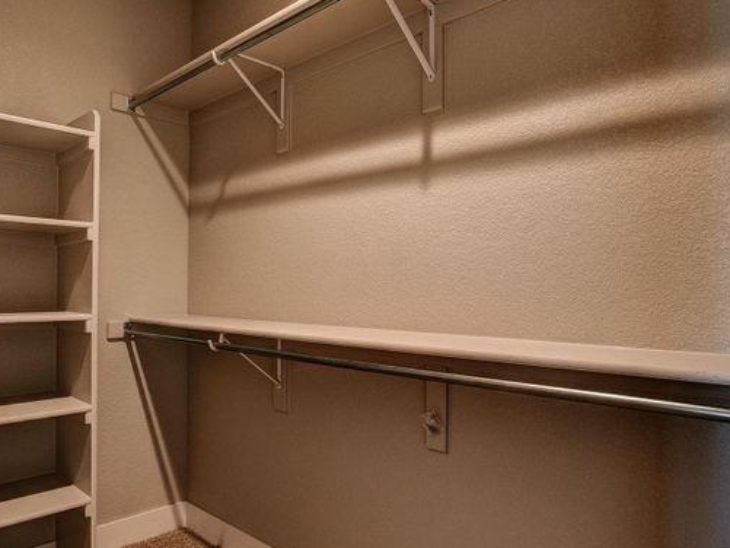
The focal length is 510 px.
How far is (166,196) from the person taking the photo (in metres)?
2.42

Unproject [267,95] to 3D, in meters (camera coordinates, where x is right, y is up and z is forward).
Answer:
(-0.40, 0.72, 2.07)

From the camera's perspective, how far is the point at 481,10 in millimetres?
1413

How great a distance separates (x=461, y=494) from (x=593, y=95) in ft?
3.62

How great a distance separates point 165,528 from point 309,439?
107 centimetres

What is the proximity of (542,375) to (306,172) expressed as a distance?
3.90 ft

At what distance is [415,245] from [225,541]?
161cm

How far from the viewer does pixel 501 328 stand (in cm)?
136

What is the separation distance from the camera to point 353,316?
1741 millimetres

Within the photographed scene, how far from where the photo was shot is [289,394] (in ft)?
6.37

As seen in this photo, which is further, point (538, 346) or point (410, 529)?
point (410, 529)

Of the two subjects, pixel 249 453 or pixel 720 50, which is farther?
pixel 249 453

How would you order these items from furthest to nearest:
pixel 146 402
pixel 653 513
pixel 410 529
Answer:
pixel 146 402, pixel 410 529, pixel 653 513

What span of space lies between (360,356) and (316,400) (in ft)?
1.20

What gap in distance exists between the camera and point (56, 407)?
1778mm

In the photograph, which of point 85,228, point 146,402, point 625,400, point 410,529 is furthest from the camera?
point 146,402

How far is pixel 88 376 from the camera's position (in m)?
1.84

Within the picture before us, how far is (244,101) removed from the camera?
2.20 m

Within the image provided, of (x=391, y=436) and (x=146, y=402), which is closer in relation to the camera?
(x=391, y=436)

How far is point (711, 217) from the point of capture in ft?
3.45

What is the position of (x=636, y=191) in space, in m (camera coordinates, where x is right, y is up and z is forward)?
(0.61, 0.18, 1.15)

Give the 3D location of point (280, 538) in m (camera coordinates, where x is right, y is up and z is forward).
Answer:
(-0.33, -1.04, 1.97)

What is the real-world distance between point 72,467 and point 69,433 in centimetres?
13
